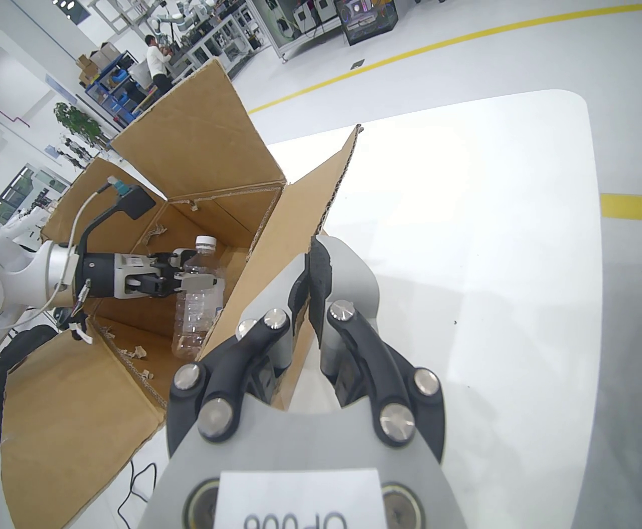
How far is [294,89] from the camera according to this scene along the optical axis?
2587 mm

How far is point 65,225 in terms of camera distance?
352 millimetres

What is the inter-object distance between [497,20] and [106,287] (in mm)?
2665

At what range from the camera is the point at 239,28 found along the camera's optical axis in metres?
4.279

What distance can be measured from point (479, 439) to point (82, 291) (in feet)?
1.413

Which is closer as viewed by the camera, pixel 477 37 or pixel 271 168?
pixel 271 168

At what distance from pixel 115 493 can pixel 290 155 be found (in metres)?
1.797

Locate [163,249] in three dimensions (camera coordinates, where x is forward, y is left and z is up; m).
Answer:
(0.460, 0.277, 0.020)

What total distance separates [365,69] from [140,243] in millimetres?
2428

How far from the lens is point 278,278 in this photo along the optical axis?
0.342 feet

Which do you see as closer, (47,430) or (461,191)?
(47,430)

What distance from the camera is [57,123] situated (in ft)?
15.418

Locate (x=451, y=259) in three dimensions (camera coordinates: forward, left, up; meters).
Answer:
(0.287, -0.176, 0.000)

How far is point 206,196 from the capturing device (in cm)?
36.5

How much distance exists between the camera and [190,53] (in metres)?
4.139

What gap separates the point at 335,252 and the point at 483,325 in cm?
22.9

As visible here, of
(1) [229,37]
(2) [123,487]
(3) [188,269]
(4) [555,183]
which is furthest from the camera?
(1) [229,37]

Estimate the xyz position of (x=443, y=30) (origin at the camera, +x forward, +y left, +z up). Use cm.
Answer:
(173.9, -109.9, 184.1)

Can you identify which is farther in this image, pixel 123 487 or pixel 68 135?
pixel 68 135

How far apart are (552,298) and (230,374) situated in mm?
303

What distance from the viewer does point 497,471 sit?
0.181m

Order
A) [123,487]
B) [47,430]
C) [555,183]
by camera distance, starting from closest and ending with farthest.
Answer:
[47,430]
[555,183]
[123,487]

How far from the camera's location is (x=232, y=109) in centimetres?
21.9
